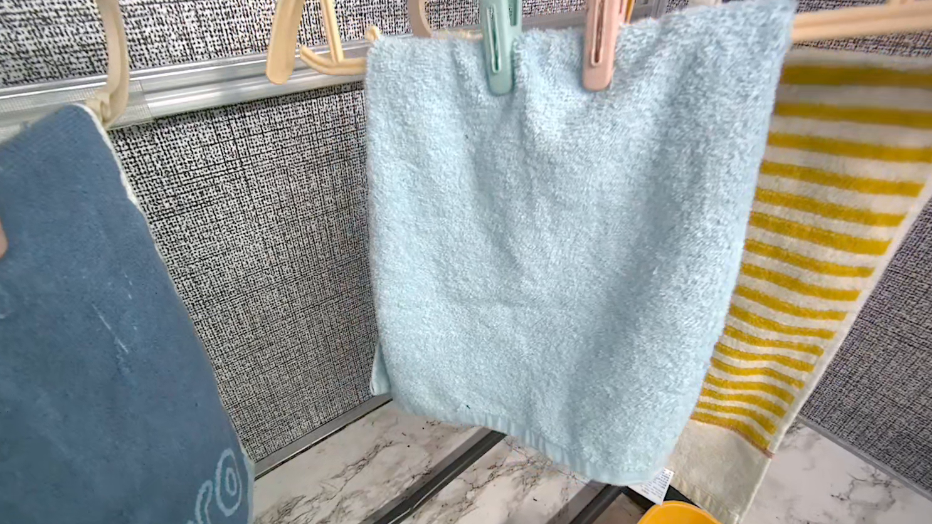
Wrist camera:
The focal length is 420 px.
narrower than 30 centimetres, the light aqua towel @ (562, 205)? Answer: Yes.
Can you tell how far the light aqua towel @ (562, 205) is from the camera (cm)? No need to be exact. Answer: Roughly 24 centimetres.
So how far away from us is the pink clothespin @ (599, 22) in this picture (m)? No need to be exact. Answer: Roughly 0.19 metres.
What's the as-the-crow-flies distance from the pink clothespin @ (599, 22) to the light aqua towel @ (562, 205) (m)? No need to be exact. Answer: Roughly 0.08 metres.
